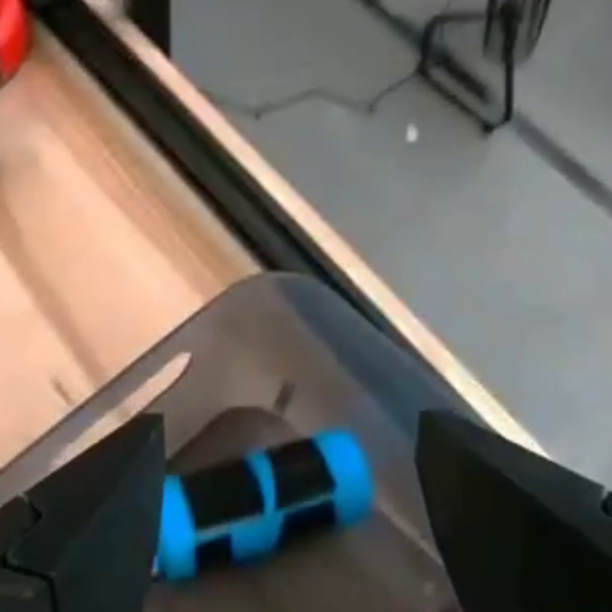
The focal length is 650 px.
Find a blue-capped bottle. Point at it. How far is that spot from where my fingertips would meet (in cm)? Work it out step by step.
Where the fingertips would meet: pixel (304, 433), depth ≈ 10.9 cm
Blue-capped bottle: pixel (260, 502), depth ≈ 21.7 cm
Forward = object depth − fingertip depth = 21.7 − 10.9 = 10.8 cm
Right of the fingertips ≈ -0.4 cm
Down from the fingertips ≈ 4.1 cm
Straight-line distance = √(forward² + right² + down²) = √(10.8² + (-0.4)² + 4.1²) = 11.6 cm
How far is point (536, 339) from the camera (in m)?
1.325
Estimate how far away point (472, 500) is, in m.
0.086
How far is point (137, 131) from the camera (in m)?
0.344
